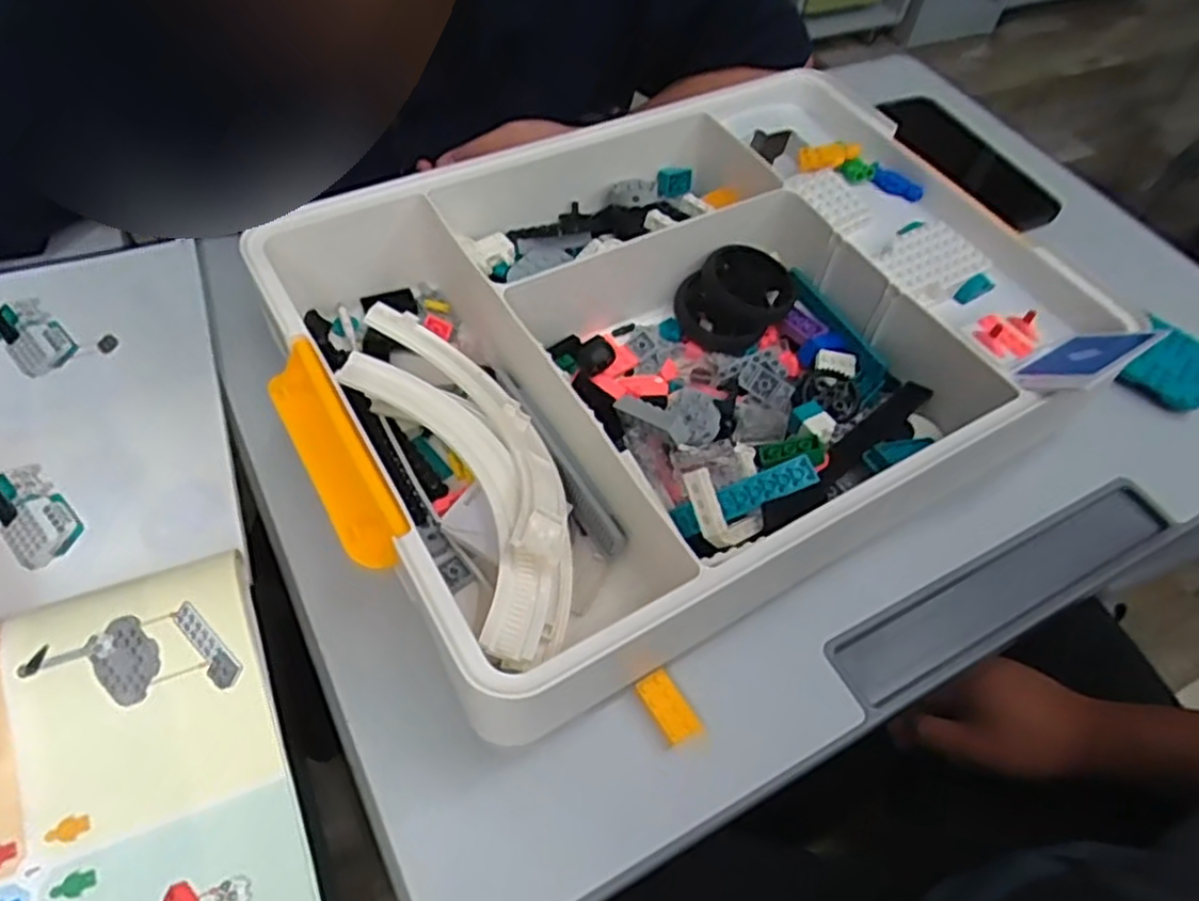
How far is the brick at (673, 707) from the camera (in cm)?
36.5
